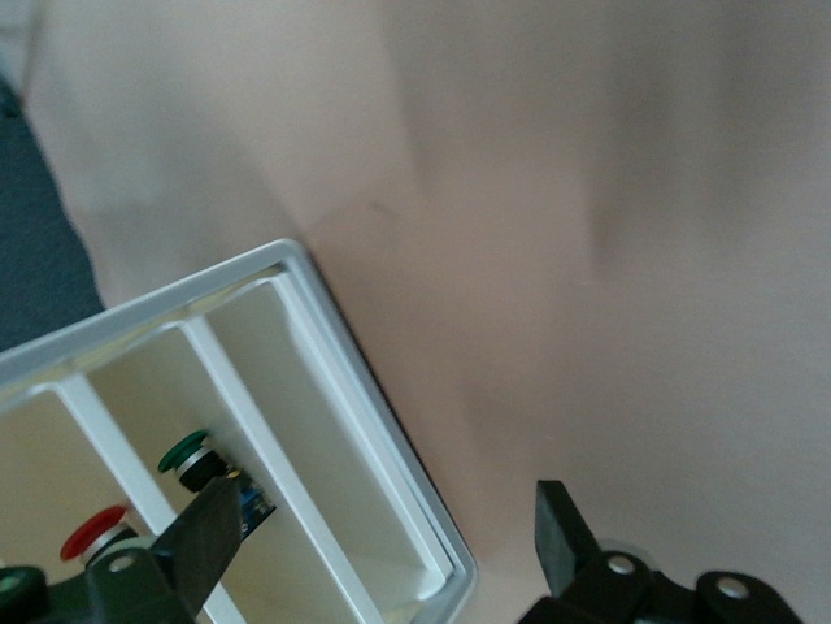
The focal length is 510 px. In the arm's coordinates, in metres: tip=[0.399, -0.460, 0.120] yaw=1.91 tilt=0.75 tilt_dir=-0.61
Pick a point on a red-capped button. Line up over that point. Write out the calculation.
Red-capped button: at (111, 516)
Where the gripper would land: (551, 343)
Offset right in the image ≈ -0.195 m
Offset up in the image ≈ -0.109 m
Image right, in the arm's axes = (cos(yaw), sin(yaw)) = (cos(1.91), sin(1.91)) = (-0.333, 0.943)
Image up, in the arm's axes = (-sin(yaw), cos(yaw)) = (-0.943, -0.333)
Move = offset right × image right + offset up × image up = -0.195 × (-0.333, 0.943) + (-0.109) × (-0.943, -0.333) = (0.168, -0.148) m
New position = tip + move = (0.399, -0.460) + (0.168, -0.148) = (0.567, -0.608) m
Length of the move = √(0.168² + (-0.148)²) = 0.224 m
Lined up before moving (within 0.02 m)? 0.224 ≥ 0.02, so no
